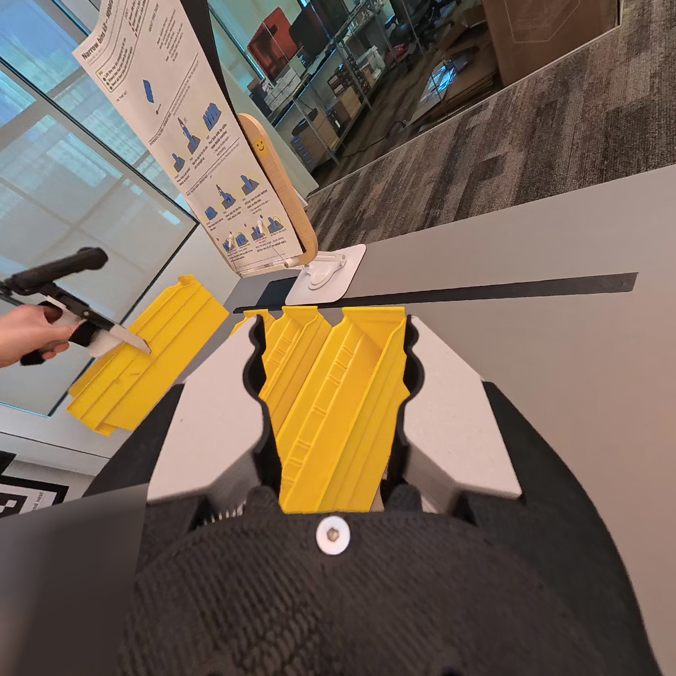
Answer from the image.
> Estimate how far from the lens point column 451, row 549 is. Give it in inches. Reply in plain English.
Seen from the camera, point column 451, row 549 lies at a depth of 1.9 in.
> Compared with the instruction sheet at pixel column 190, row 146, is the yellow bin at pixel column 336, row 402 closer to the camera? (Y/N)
Y
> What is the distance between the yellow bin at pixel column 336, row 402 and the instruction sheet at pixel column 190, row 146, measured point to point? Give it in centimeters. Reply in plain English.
Measured in 3D, the distance from the yellow bin at pixel column 336, row 402 to the instruction sheet at pixel column 190, row 146 is 51.4 cm.
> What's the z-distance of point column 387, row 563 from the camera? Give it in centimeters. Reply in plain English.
The camera is separated from point column 387, row 563 by 4.7 cm.
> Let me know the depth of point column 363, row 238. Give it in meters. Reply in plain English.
The camera is separated from point column 363, row 238 by 2.195 m.
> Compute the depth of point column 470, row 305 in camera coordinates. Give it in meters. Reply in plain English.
The z-distance from the camera to point column 470, row 305 is 0.399 m.
